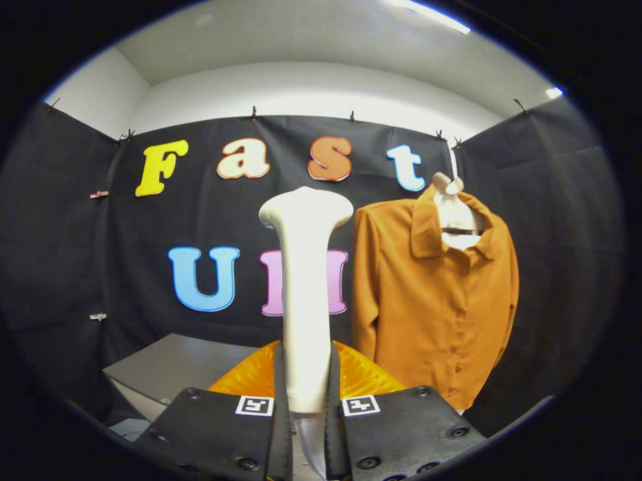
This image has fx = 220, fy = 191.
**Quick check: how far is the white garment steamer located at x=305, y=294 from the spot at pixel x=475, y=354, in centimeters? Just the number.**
49.1

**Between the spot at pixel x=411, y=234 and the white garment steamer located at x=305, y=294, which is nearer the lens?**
white garment steamer located at x=305, y=294

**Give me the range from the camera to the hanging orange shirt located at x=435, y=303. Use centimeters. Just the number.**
36.0

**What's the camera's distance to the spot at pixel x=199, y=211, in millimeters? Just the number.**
815

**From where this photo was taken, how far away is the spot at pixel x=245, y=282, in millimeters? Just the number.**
836

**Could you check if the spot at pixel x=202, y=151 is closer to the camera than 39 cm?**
no

